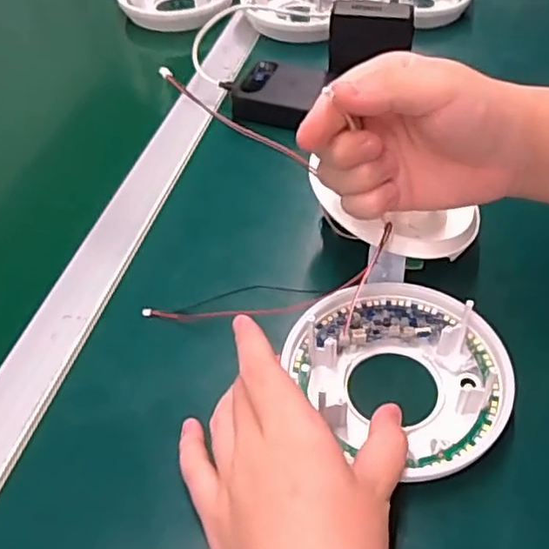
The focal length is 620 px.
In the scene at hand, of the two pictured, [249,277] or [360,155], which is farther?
[249,277]

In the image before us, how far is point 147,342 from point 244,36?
1.372ft

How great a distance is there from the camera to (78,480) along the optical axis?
0.346m

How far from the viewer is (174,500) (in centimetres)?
34.1

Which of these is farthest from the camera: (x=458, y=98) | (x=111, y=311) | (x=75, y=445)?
(x=111, y=311)

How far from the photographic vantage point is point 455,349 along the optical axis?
15.15 inches

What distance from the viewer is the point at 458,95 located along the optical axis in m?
0.321

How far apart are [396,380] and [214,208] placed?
20.8cm

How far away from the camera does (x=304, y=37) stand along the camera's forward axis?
0.670 meters

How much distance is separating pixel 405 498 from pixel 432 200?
0.172 m

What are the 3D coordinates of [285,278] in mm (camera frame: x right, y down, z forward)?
(9, 4, 447)

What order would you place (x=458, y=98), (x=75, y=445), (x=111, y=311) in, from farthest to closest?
1. (x=111, y=311)
2. (x=75, y=445)
3. (x=458, y=98)

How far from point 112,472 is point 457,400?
0.202m

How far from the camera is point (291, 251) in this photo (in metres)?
0.466

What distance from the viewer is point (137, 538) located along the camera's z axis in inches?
12.83

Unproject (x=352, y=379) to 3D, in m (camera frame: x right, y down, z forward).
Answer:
(0.049, 0.065, 0.378)

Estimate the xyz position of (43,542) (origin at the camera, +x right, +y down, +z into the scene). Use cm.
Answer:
(-11.6, 13.7, 32.2)

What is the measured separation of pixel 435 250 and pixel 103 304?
22.5 centimetres

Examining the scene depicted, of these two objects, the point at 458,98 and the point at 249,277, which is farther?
the point at 249,277

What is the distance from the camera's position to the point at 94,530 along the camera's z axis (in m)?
0.329

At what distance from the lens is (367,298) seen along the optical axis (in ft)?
1.326

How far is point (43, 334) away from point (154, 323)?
7.0 cm
